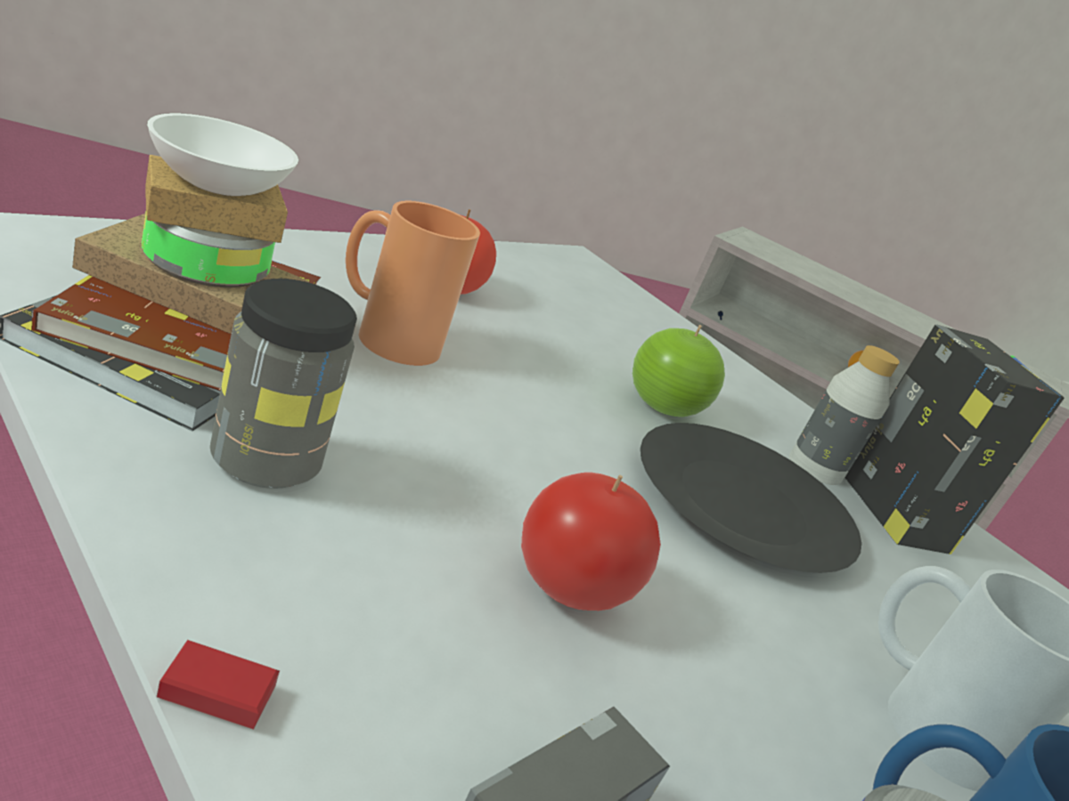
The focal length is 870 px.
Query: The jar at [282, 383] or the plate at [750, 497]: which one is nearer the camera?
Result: The jar.
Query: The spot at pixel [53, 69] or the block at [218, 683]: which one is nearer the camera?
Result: The block at [218, 683].
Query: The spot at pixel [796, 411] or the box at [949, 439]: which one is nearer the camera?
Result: The box at [949, 439].
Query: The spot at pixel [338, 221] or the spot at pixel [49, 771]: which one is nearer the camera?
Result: The spot at pixel [49, 771].
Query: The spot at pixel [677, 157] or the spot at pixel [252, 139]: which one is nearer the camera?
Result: The spot at pixel [252, 139].
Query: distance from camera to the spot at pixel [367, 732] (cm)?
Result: 39.0 cm.
